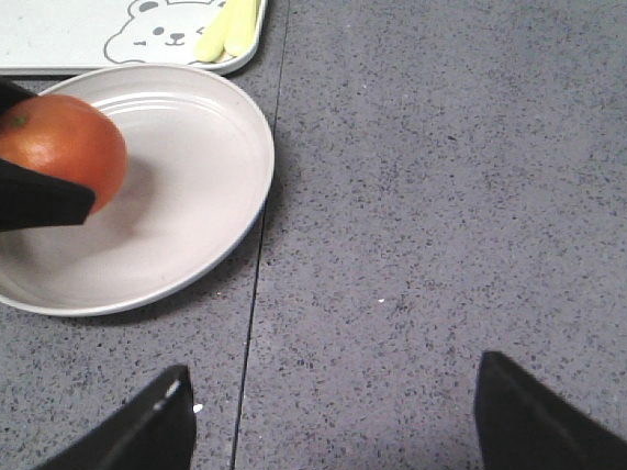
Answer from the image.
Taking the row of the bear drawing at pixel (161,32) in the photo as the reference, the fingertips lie below it.
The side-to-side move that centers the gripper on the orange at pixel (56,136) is 14.5 cm left.
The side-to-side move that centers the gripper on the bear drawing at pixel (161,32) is 14.2 cm left.
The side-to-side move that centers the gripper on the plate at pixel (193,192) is 9.0 cm left.
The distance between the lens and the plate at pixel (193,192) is 35.0 cm.
